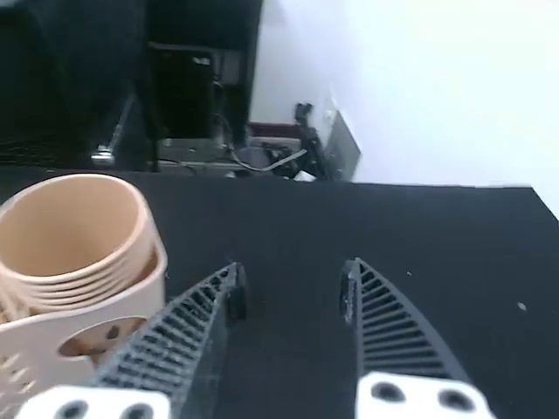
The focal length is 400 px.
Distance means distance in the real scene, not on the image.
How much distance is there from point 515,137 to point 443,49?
0.265m

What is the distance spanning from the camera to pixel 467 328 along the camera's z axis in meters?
0.378

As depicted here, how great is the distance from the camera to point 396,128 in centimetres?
100.4

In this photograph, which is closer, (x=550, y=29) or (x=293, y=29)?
(x=550, y=29)

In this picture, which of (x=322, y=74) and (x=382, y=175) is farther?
(x=322, y=74)

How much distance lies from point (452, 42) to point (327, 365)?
692mm

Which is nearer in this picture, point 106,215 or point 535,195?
point 106,215

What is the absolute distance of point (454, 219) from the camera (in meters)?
0.476

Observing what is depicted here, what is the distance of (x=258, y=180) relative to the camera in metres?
0.484

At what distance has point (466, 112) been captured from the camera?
2.454 feet

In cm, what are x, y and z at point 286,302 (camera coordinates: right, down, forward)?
(1.2, 9.3, 37.4)

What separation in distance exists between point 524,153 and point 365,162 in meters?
0.587

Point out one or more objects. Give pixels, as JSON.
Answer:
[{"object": "basket", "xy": [52, 350]}]

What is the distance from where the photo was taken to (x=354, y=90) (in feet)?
4.049

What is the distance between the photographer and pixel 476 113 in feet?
2.377

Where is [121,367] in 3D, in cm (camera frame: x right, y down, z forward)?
(-3.2, 3.5, 8.4)

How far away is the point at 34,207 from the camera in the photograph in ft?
0.718

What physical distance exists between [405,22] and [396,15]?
0.150ft
